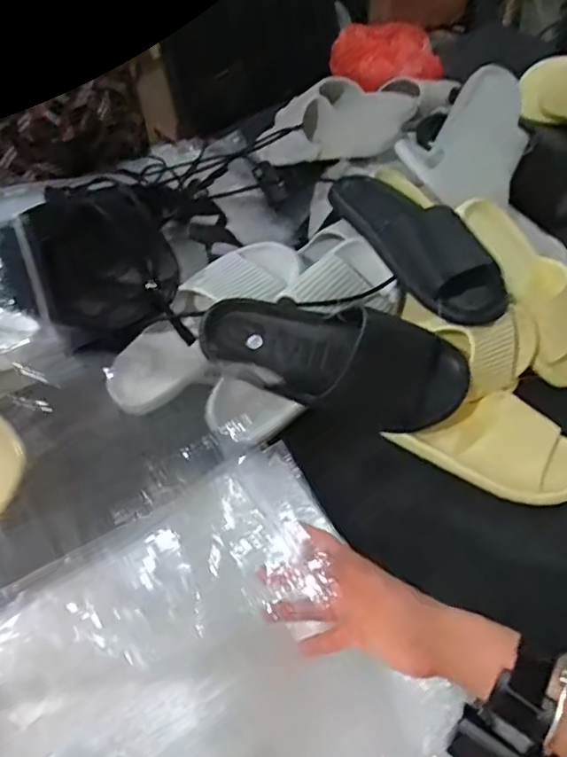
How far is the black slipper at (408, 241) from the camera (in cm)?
71.1
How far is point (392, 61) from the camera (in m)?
1.173
